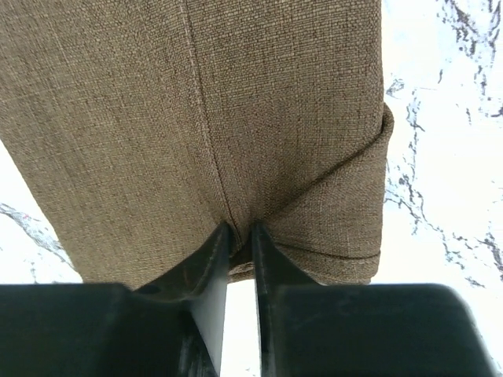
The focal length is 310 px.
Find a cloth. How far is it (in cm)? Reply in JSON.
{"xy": [161, 119], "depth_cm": 11.9}
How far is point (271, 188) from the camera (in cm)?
12.9
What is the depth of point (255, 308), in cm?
18.4
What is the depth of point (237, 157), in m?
0.123
